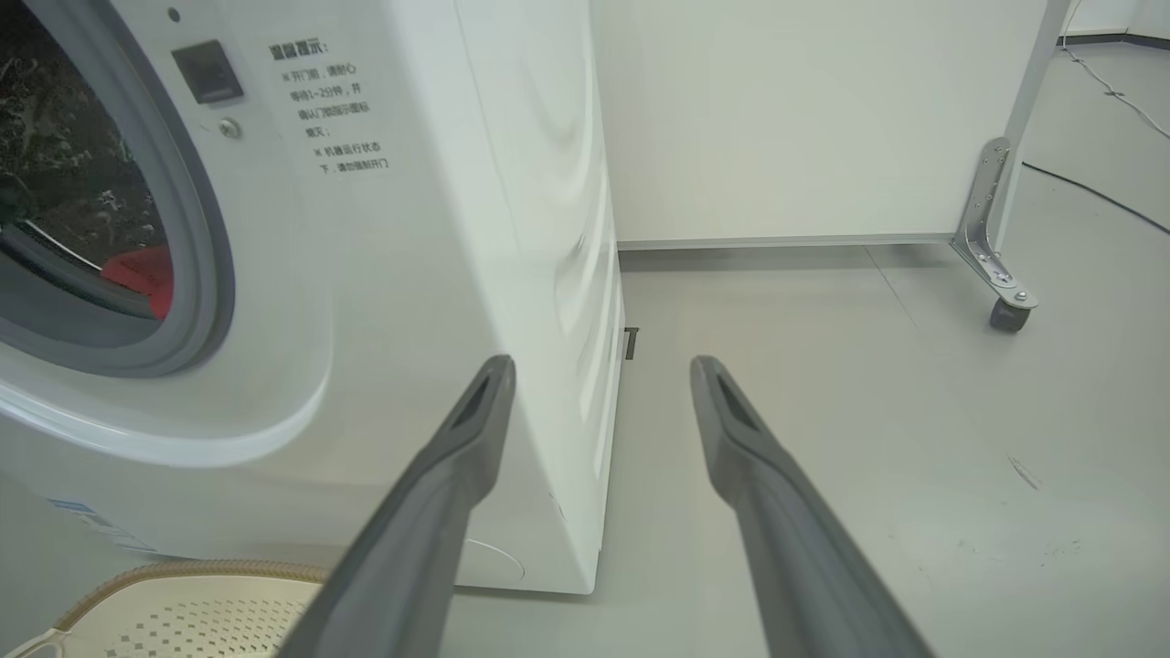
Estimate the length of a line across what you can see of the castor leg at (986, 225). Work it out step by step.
Real size: about 24.6 cm
Edge pixels: (977, 165), (1003, 331)
Size in pixels = sqrt((1003 - 977)^2 + (331 - 165)^2) = 168 px
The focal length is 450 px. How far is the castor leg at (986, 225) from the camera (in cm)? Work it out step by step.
Depth = focal length * real size / size in pixels = 450 * 24.6 / 168 = 65.9 cm
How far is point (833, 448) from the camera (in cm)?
50.8
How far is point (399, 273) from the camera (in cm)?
19.4
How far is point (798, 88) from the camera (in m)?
0.613
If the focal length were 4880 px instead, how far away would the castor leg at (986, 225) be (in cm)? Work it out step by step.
Depth = focal length * real size / size in pixels = 4880 * 24.6 / 168 = 714.6 cm
